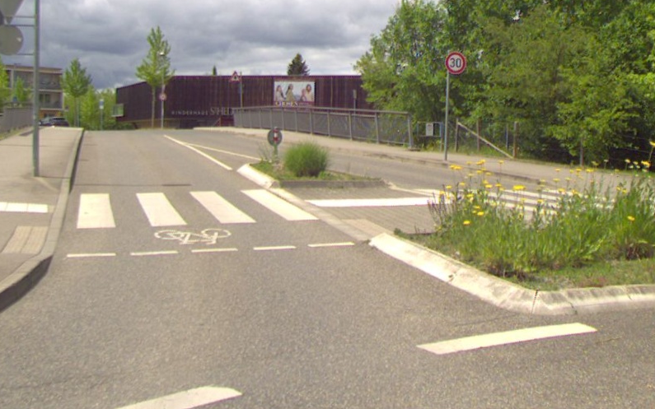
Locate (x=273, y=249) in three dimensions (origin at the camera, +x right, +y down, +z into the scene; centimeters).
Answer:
(-64, 50, 957)

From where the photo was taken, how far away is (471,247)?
839 centimetres

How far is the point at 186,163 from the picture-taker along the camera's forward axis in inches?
826

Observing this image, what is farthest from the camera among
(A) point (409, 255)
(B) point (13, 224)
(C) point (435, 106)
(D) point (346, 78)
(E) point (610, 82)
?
(D) point (346, 78)

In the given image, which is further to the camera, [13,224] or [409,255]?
[13,224]

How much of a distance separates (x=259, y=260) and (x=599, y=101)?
16.1m

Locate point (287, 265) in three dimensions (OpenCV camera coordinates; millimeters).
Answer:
(-421, 599, 8525)

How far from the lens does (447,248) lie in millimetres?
9025

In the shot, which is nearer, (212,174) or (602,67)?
(212,174)

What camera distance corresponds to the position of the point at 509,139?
28.6 metres

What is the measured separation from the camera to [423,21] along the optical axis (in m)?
32.3

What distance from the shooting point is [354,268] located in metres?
8.40

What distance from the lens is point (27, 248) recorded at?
30.1 ft

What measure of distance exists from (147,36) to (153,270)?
2451 inches

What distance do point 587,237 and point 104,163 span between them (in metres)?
14.6

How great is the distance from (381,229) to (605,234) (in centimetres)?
325

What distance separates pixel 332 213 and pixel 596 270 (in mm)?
5249

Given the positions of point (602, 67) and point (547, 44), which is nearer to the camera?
point (547, 44)

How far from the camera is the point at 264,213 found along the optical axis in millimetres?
12404

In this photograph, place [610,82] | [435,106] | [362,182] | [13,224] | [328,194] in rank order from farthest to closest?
[435,106] → [610,82] → [362,182] → [328,194] → [13,224]

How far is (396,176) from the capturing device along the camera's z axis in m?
18.9

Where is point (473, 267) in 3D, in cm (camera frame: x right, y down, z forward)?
(145, 60, 824)

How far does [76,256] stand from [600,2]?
24.5 meters
